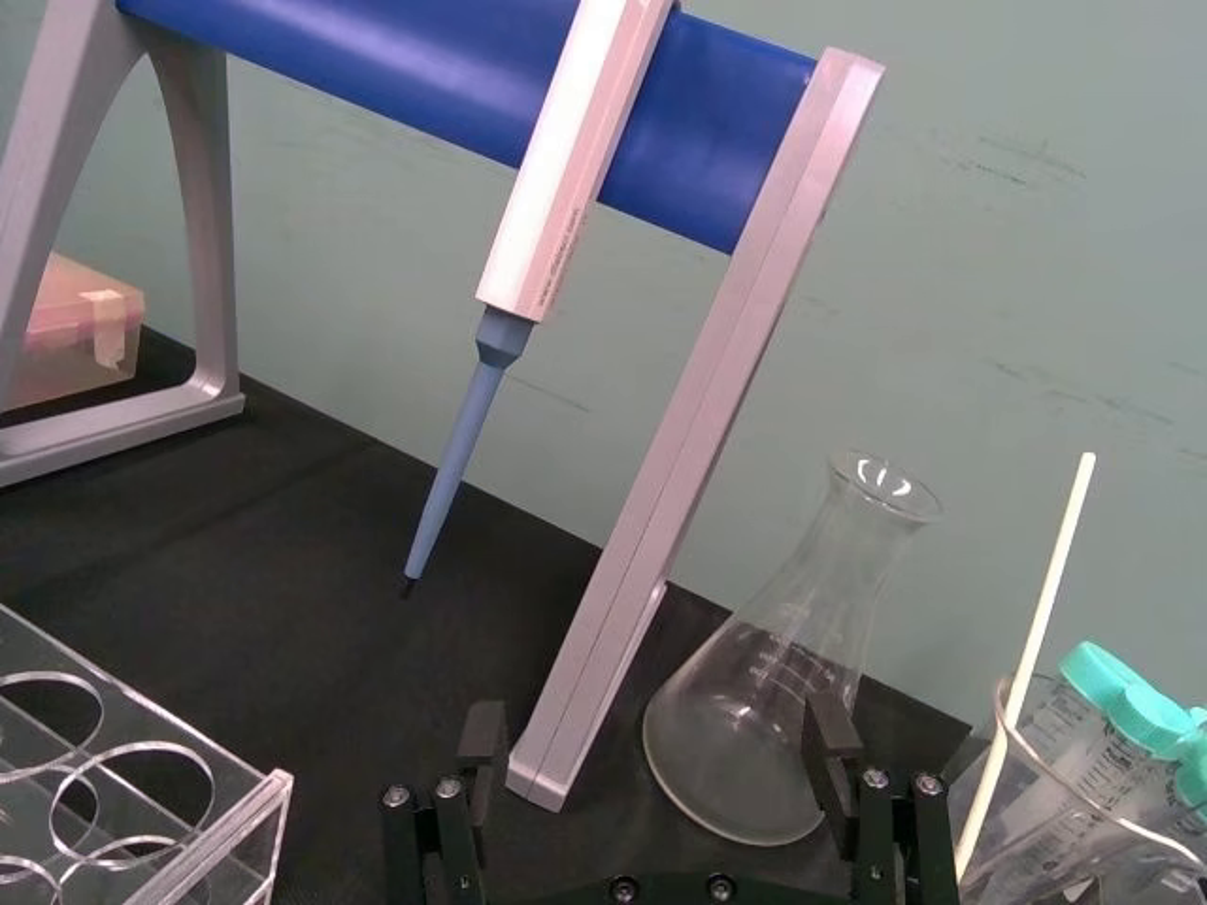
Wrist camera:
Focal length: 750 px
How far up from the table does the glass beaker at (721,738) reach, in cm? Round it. 15
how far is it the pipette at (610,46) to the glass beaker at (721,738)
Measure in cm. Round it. 24
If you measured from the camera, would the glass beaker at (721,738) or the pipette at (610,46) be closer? pipette
